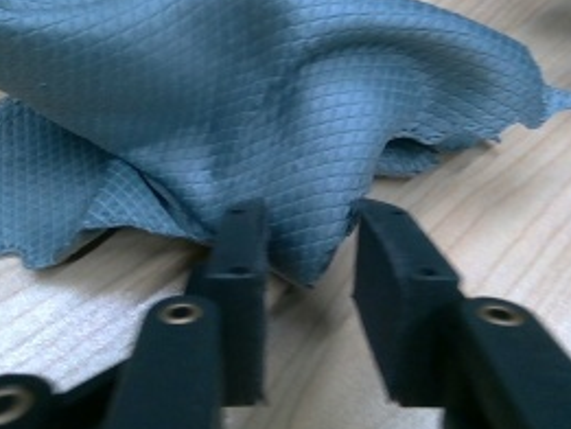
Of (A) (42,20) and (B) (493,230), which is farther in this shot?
(B) (493,230)

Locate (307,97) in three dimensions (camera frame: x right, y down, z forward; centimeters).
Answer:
(0.4, -2.4, 9.6)

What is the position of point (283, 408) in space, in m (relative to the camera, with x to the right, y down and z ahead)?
(-0.001, 0.043, 0.106)

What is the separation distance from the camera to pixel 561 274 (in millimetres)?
130

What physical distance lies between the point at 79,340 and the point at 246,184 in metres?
0.055

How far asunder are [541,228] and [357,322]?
0.205 ft

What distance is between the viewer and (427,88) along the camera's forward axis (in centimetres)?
10.9

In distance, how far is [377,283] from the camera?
0.082m

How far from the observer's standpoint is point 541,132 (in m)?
0.156

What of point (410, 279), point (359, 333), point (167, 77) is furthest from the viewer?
point (359, 333)

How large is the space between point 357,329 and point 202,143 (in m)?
0.058

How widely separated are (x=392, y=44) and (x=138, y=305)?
0.083m

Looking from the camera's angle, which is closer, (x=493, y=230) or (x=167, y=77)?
(x=167, y=77)

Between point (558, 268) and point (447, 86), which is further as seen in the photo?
point (558, 268)

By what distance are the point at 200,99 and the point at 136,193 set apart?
0.96 inches

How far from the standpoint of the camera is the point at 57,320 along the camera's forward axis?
111 millimetres

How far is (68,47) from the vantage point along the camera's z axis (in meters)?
0.086

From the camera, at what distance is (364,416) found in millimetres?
107

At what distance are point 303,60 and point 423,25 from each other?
0.087ft

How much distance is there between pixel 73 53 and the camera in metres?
0.087

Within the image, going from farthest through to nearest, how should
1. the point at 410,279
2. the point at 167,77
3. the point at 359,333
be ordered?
the point at 359,333 → the point at 167,77 → the point at 410,279

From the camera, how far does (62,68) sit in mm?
89

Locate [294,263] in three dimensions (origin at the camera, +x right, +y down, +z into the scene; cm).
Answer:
(0.2, 1.0, 9.6)
